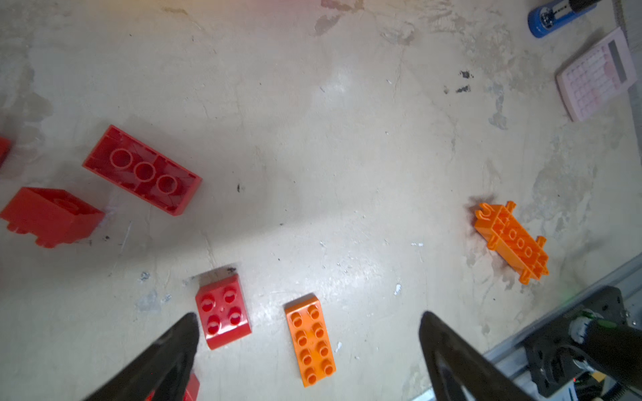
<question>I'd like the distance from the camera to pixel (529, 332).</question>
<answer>about 11.3 inches</answer>
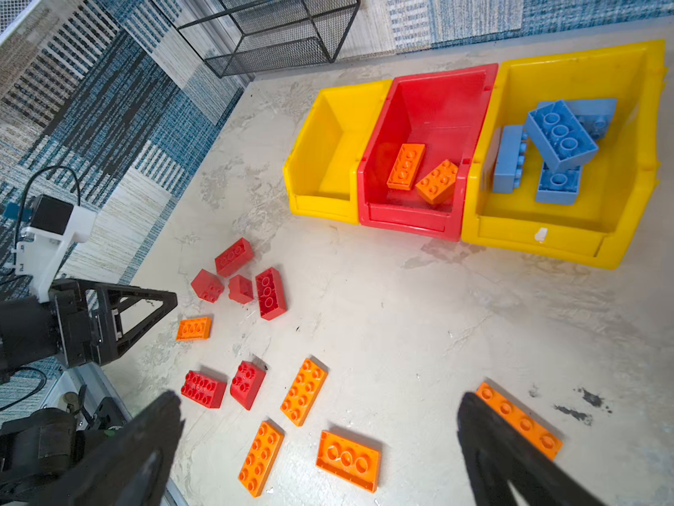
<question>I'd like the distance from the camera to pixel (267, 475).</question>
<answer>about 12.7 inches</answer>
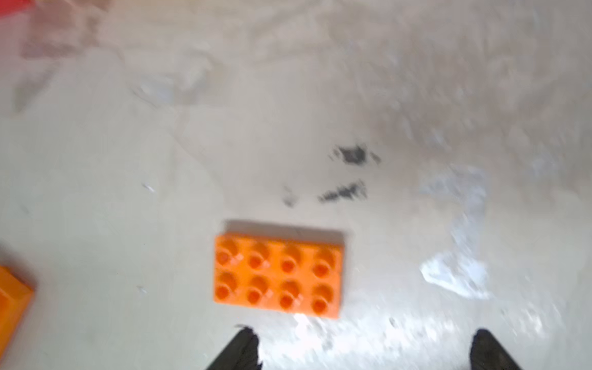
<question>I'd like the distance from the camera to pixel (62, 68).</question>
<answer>about 8.3 inches</answer>
